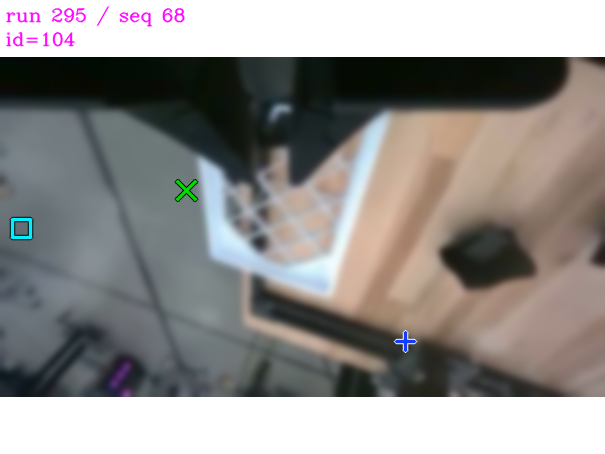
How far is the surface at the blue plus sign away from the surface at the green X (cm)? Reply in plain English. approx 145.7 centimetres
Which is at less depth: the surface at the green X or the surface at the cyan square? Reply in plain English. The surface at the green X, it seems.
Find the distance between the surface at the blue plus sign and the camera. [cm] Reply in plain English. Its depth is about 58.2 centimetres.
